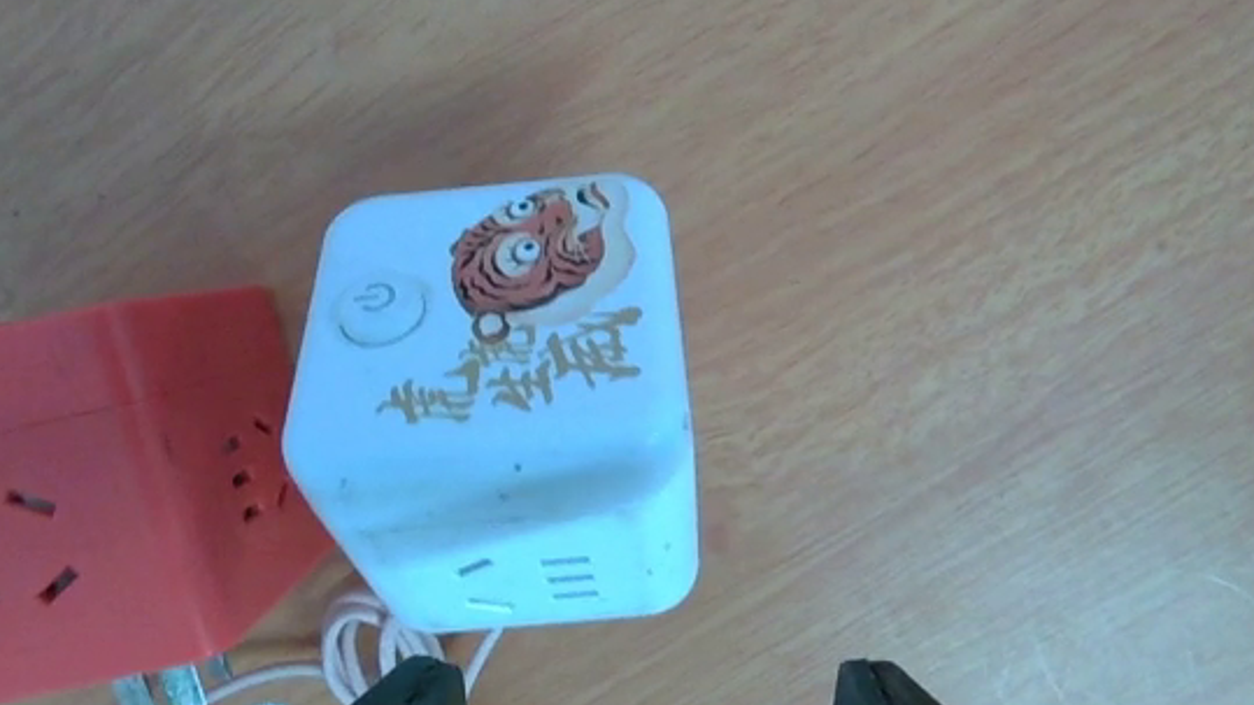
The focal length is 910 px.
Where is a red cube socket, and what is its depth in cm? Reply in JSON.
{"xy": [70, 496], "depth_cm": 13.8}
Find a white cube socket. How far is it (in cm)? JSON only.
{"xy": [501, 415], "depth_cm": 12.3}
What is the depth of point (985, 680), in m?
0.207
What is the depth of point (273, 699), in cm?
20.8
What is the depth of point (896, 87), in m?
0.186
